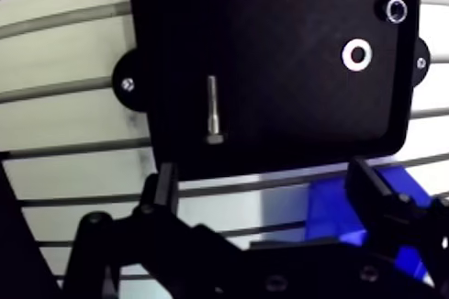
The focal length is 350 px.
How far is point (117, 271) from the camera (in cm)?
11.6
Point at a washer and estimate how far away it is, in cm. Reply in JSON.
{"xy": [356, 54], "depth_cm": 23.3}
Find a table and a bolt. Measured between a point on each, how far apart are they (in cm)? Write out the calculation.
Table: pixel (54, 55), depth ≈ 23.0 cm
Bolt: pixel (215, 110), depth ≈ 23.6 cm
Difference across the image ≈ 12.0 cm
Depth difference = 23.6 − 23.0 = 0.6 cm
Straight-line distance = √(difference across the image² + depth difference²) = √(12.0² + 0.6²) = 12.0 cm
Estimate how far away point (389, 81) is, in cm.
24.4
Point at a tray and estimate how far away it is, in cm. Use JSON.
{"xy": [273, 64], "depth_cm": 23.6}
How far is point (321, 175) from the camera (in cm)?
28.4
